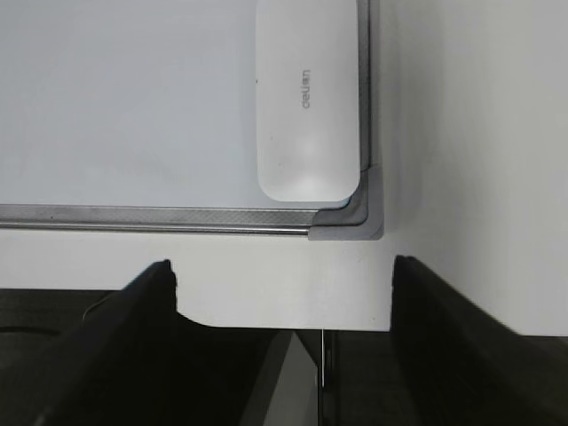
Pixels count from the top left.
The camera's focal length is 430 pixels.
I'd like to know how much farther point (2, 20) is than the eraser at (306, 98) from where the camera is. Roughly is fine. Approx. 45mm.
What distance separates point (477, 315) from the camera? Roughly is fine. Approx. 89mm.
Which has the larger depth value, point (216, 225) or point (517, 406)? Point (216, 225).
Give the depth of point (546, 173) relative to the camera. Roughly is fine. Approx. 287mm.
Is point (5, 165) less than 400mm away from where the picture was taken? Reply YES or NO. YES.
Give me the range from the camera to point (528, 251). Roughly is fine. Approx. 286mm.
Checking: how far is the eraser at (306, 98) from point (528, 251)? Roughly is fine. Approx. 176mm.
